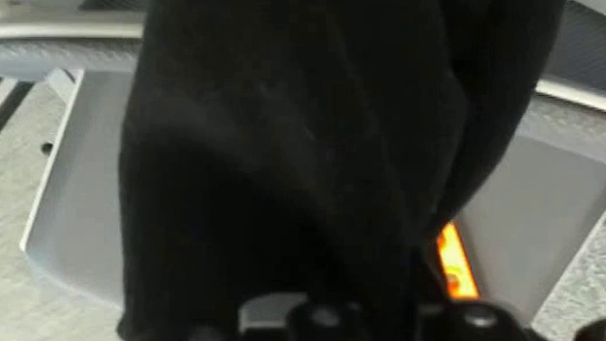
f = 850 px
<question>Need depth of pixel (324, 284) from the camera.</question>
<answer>That's 14.8 centimetres.</answer>
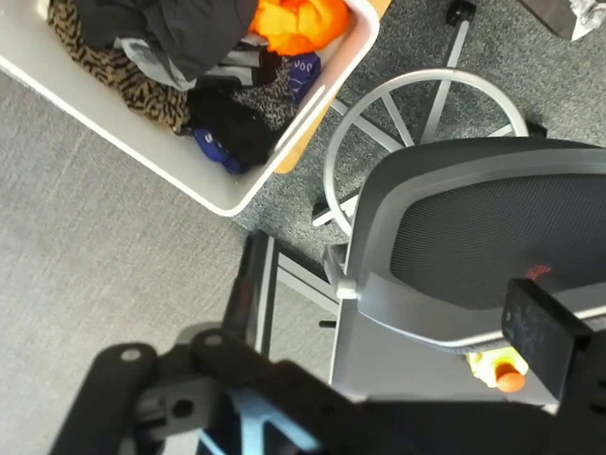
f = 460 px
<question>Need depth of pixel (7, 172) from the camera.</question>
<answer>That's 147.5 centimetres.</answer>
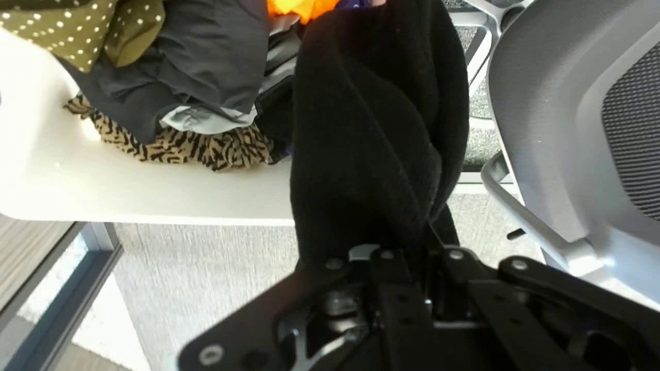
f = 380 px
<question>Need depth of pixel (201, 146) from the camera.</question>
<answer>That's 46.2 centimetres.</answer>
